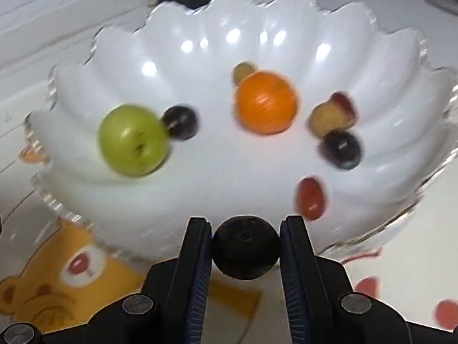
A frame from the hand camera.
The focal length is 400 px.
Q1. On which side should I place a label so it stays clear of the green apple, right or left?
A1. right

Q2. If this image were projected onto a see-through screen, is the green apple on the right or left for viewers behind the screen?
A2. right

